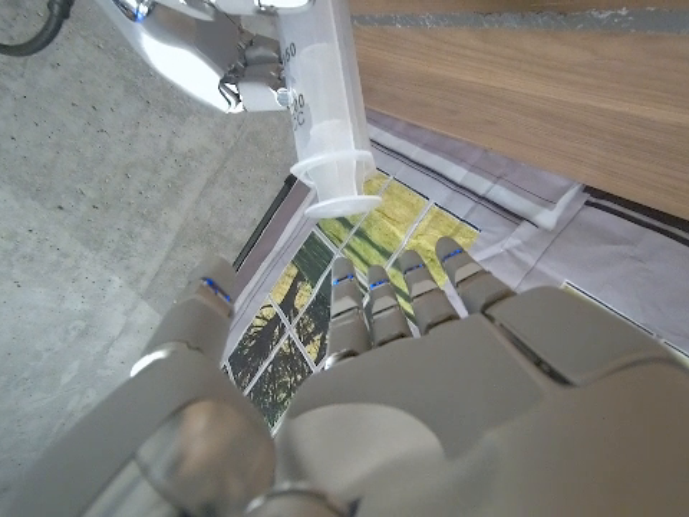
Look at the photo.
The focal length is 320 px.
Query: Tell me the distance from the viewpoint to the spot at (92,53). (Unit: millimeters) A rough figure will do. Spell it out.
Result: Six hundred seventy millimetres.
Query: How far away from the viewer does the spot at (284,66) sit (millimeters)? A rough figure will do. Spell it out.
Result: Two hundred twenty-two millimetres.
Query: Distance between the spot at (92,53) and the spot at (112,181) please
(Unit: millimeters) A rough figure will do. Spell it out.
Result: Two hundred twenty-five millimetres.
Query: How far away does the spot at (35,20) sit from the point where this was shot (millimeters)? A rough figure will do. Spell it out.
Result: Six hundred thirteen millimetres.
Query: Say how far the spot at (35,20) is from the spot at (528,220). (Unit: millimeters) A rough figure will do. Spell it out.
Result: Eight hundred sixty-eight millimetres.
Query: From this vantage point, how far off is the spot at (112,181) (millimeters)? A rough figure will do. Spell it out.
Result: Seven hundred seventy-four millimetres.
